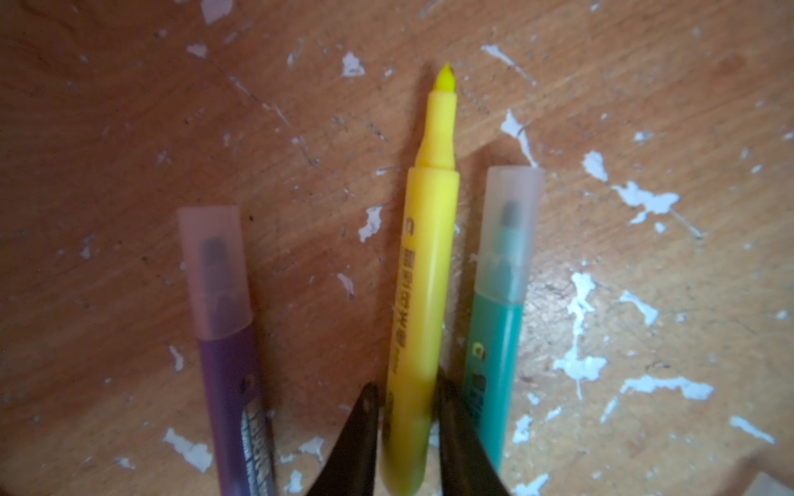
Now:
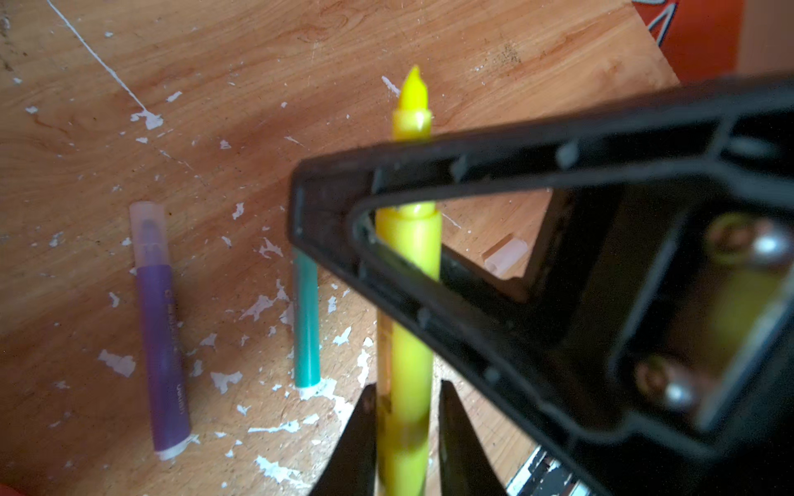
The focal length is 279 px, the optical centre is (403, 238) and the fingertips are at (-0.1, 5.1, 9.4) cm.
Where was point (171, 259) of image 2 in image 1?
[255, 308]
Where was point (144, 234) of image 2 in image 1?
[205, 274]
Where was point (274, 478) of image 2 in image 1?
out of view
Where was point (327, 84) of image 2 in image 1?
out of view
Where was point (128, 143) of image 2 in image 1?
[175, 58]
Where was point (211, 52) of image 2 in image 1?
out of view
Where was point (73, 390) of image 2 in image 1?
[138, 473]
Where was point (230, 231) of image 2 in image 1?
[352, 264]
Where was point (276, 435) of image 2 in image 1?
out of view
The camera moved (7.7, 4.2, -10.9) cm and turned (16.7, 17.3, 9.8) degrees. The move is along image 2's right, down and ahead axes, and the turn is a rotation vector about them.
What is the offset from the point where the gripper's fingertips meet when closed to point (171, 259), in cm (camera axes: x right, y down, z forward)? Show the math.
Same point in image 1: (255, 308)
Lens distortion: small
Corrected for the turn = (255, 308) rotated by (-16.7, -17.3, -9.8) degrees = (111, 487)
Parallax in y = 487 - 259 = 228 px
Pixels from centre = 487 - 238 = 249 px
Depth = (focal length × move down - pixels from centre × move ahead) / parallax = (279 × 4.2 - 249 × (-10.9)) / 228 = (1171.8 - (-2714.1)) / 228 = 3885.9 / 228 = 17.0 cm
Right of the camera = (x - centre x) × depth / focal length = (171 - 403) × 17.0 / 279 = -14.1 cm
Down from the camera = (y - centre y) × depth / focal length = (259 - 238) × 17.0 / 279 = 1.3 cm
From the fingertips = (right, down, depth) - fingertips = (-14.1, 1.3, 17.0) - (-0.1, 5.1, 9.4) = (-14.0, -3.8, 7.6) cm
Is that point where the fingertips would close? no
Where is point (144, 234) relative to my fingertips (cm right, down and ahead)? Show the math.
Same point in image 1: (205, 274)
Lens distortion: small
Corrected for the turn = (205, 274) rotated by (-16.7, -17.3, -9.8) degrees = (17, 457)
Parallax in y = 457 - 234 = 223 px
Pixels from centre = 457 - 238 = 219 px
Depth = (focal length × move down - pixels from centre × move ahead) / parallax = (279 × 4.2 - 219 × (-10.9)) / 223 = (1171.8 - (-2387.1)) / 223 = 3558.9 / 223 = 16.0 cm
Right of the camera = (x - centre x) × depth / focal length = (144 - 403) × 16.0 / 279 = -14.9 cm
Down from the camera = (y - centre y) × depth / focal length = (234 - 238) × 16.0 / 279 = -0.2 cm
From the fingertips = (right, down, depth) - fingertips = (-14.9, -0.2, 16.0) - (-0.1, 5.1, 9.4) = (-14.8, -5.3, 6.6) cm
Is that point where the fingertips would close? no
